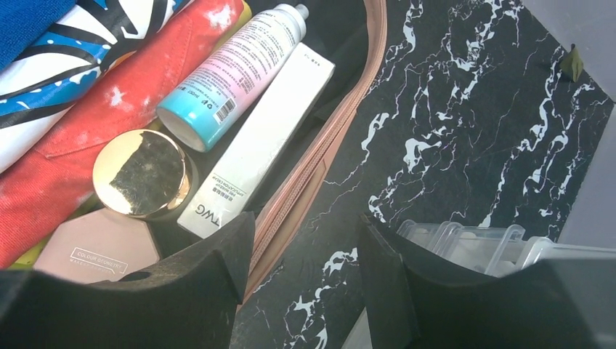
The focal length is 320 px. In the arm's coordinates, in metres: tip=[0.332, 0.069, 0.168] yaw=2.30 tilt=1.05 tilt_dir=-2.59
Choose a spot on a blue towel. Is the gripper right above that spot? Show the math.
Blue towel: at (28, 16)
Spot straight below the gripper: (279, 219)
Offset right in the picture ≈ -0.141 m
Offset up in the picture ≈ 0.108 m
Picture right, in the arm's axes = (cos(yaw), sin(yaw)) = (cos(2.30), sin(2.30)) = (-0.666, 0.746)
Picture up, in the arm's axes = (-sin(yaw), cos(yaw)) = (-0.746, -0.666)
Move = offset right * picture right + offset up * picture up = -0.141 * (-0.666, 0.746) + 0.108 * (-0.746, -0.666) = (0.013, -0.177) m
Goal = tip + move = (0.332, 0.069) + (0.013, -0.177) = (0.345, -0.108) m
Length of the move = sqrt(0.013^2 + (-0.177)^2) = 0.177 m
Lined up (within 0.02 m)? 0.177 >= 0.02, so no
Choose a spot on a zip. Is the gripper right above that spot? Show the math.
Zip: at (365, 83)
Spot straight below the gripper: (279, 219)
Offset right in the picture ≈ 0.059 m
Offset up in the picture ≈ 0.095 m
Picture right, in the arm's axes = (cos(yaw), sin(yaw)) = (cos(2.30), sin(2.30)) = (-0.666, 0.746)
Picture up, in the arm's axes = (-sin(yaw), cos(yaw)) = (-0.746, -0.666)
Move = offset right * picture right + offset up * picture up = 0.059 * (-0.666, 0.746) + 0.095 * (-0.746, -0.666) = (-0.110, -0.019) m
Goal = tip + move = (0.332, 0.069) + (-0.110, -0.019) = (0.222, 0.050) m
Length of the move = sqrt((-0.110)^2 + (-0.019)^2) = 0.112 m
Lined up (within 0.02 m)? 0.112 >= 0.02, so no
